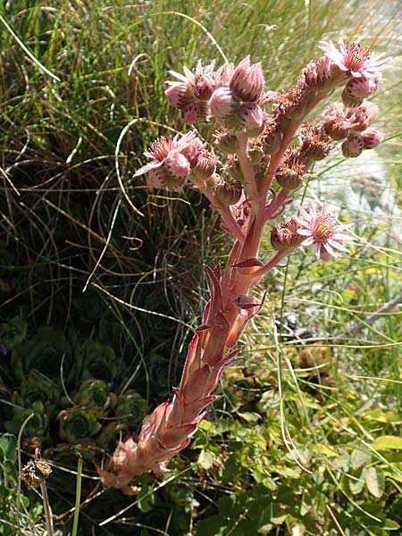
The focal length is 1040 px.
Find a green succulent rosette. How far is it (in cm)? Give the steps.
Location: (44, 355)
Edges: (11, 359), (71, 353)
Size in pixels = sqrt((71 - 11)^2 + (359 - 353)^2) = 60 px
True size ≈ 3.1 cm
Depth = focal length * true size / size in pixels = 1040 * 3.1 / 60 = 53.7 cm
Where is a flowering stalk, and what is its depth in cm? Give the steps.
Location: (247, 210)
Edges: (126, 485), (330, 42)
Size in pixels = sqrt((330 - 126)^2 + (485 - 42)^2) = 488 px
True size ≈ 17.6 cm
Depth = focal length * true size / size in pixels = 1040 * 17.6 / 488 = 37.5 cm
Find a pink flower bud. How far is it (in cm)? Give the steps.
Location: (247, 80)
Edges: (247, 56), (249, 102)
Size in pixels = sqrt((249 - 247)^2 + (102 - 56)^2) = 46 px
True size ≈ 1.5 cm
Depth = focal length * true size / size in pixels = 1040 * 1.5 / 46 = 33.9 cm
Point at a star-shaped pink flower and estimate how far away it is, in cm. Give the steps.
Location: (322, 232)
Edges: (300, 208), (343, 252)
Size in pixels = sqrt((343 - 300)^2 + (252 - 208)^2) = 62 px
True size ≈ 2.2 cm
Depth = focal length * true size / size in pixels = 1040 * 2.2 / 62 = 36.9 cm
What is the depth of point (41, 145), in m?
0.546
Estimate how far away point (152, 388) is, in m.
0.530
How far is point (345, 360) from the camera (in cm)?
60.8
